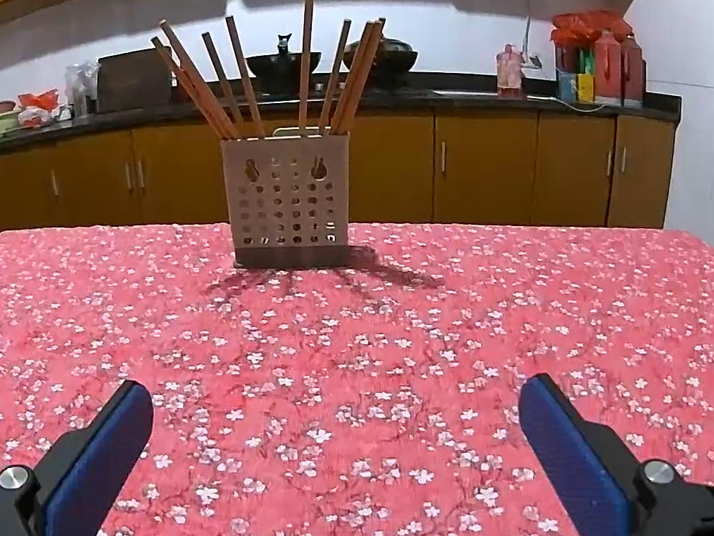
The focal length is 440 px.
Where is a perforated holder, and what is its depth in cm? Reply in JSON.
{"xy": [287, 182], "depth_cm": 44.9}
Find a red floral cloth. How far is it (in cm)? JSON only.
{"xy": [339, 482], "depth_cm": 21.8}
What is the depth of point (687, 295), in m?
0.383
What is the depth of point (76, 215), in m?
1.637
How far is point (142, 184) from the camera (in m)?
1.595
